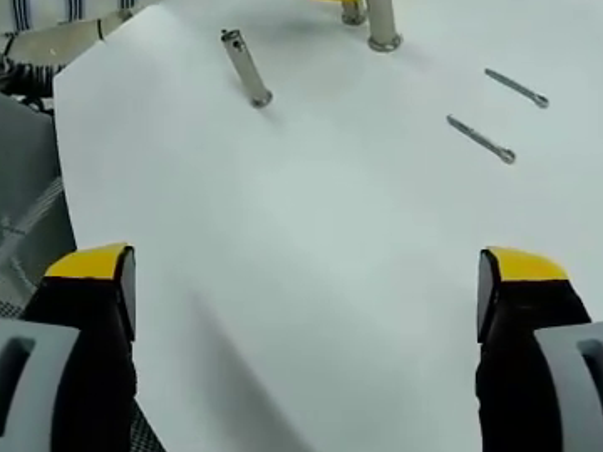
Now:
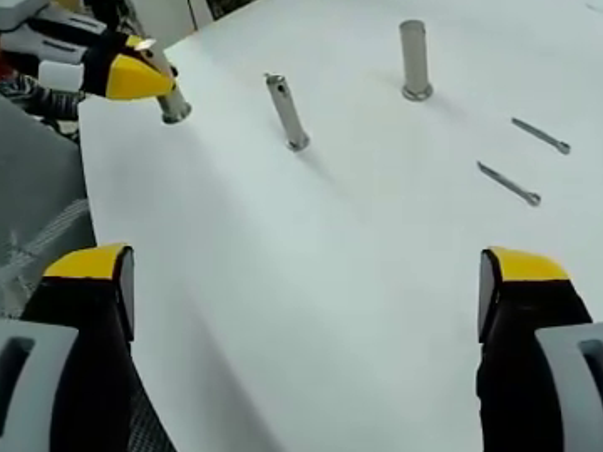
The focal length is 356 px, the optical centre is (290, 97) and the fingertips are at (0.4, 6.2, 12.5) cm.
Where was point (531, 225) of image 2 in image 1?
[507, 186]
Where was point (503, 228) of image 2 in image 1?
[476, 189]
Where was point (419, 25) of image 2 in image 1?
out of view
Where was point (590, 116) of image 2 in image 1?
[569, 70]
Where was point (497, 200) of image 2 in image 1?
[468, 158]
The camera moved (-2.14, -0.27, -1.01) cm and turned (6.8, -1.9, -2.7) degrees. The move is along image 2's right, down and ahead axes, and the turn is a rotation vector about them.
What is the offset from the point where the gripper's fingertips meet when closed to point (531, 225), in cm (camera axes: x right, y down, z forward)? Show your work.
Same point in image 1: (507, 186)
Lens distortion: too large to triangulate
Estimated depth ~ 16.5 cm
Right of the camera ~ 14.2 cm
Down from the camera ~ 7.5 cm
Offset = (right, down, depth) - fingertips = (14.2, 7.5, 16.5) - (0.4, 6.2, 12.5) = (13.8, 1.3, 4.0) cm
Would closing now pinch that exact spot? no
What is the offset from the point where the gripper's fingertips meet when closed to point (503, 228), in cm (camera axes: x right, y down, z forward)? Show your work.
Same point in image 1: (476, 189)
Lens distortion: too large to triangulate
Estimated depth ~ 17.2 cm
Right of the camera ~ 12.5 cm
Down from the camera ~ 7.7 cm
Offset = (right, down, depth) - fingertips = (12.5, 7.7, 17.2) - (0.4, 6.2, 12.5) = (12.1, 1.5, 4.7) cm
Would closing now pinch that exact spot? no
